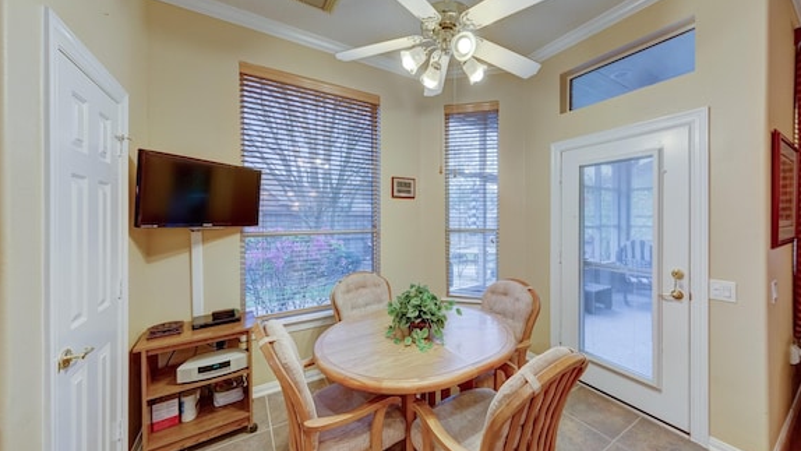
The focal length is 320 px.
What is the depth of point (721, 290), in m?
1.937
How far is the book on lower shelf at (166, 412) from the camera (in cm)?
196.0
